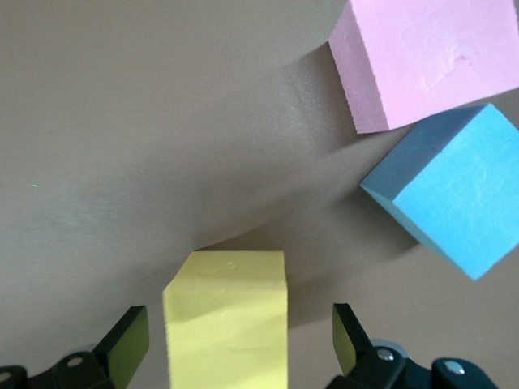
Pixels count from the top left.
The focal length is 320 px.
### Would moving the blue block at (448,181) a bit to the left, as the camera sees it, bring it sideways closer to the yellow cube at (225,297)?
yes

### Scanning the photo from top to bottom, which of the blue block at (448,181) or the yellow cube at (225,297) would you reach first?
the blue block

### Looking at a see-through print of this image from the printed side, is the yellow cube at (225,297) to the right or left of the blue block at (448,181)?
left

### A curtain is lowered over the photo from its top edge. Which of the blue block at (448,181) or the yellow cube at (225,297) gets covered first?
the blue block

